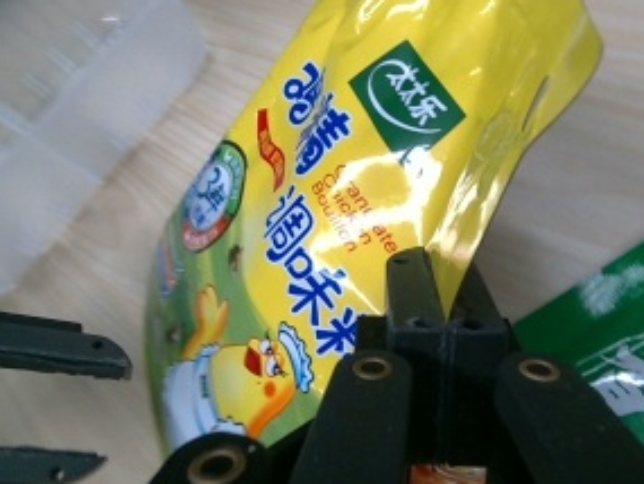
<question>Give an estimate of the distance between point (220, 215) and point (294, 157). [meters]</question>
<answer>0.044</answer>
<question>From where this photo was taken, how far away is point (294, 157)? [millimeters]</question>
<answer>139</answer>
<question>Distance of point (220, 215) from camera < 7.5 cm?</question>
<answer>nope</answer>
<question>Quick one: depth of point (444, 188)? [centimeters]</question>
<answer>10.1</answer>
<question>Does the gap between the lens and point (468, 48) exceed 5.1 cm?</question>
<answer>yep</answer>
